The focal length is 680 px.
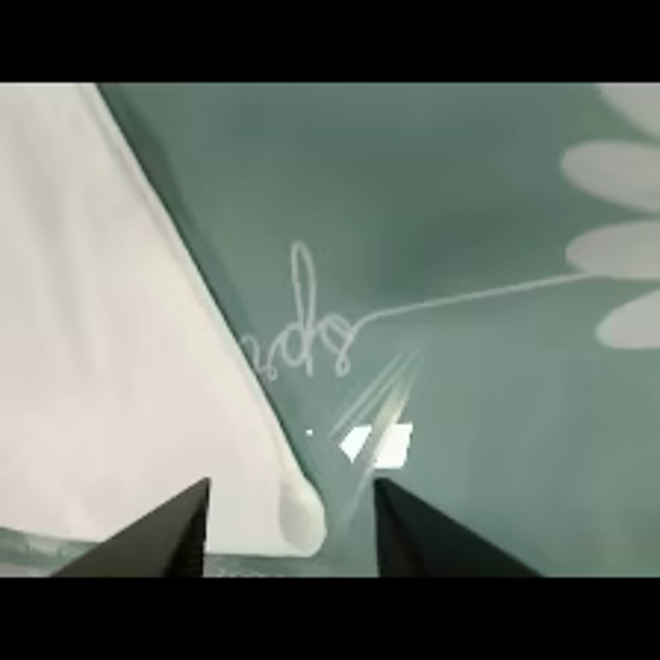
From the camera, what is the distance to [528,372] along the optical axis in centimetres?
19.6

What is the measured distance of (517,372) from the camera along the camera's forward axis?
198 millimetres

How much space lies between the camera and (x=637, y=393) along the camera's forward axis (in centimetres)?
18.3

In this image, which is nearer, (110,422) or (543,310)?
(543,310)

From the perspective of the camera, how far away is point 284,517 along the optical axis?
0.29 metres

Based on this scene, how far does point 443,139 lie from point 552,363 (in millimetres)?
69

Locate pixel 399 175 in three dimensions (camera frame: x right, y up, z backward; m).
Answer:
(0.031, 0.052, -0.185)

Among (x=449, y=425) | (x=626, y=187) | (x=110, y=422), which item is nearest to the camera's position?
(x=626, y=187)

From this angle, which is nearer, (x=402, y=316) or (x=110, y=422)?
(x=402, y=316)

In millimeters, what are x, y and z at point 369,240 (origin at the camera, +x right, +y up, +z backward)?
(25, 38, -200)

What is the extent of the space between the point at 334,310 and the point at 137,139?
0.286 ft

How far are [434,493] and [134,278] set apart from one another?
138 mm

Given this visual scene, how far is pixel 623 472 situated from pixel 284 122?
0.464 feet

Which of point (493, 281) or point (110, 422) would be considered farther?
point (110, 422)

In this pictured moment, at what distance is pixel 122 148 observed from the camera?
0.23 metres

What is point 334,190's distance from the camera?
0.20m

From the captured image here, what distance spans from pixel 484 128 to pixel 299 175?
0.185 ft

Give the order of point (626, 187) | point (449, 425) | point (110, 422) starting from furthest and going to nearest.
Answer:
point (110, 422) → point (449, 425) → point (626, 187)

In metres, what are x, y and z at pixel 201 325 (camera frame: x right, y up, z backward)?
(-0.032, 0.016, -0.255)

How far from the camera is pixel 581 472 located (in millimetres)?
204

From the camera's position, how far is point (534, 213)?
0.17m

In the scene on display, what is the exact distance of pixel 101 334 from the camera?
0.949 feet

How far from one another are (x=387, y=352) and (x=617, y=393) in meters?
0.07
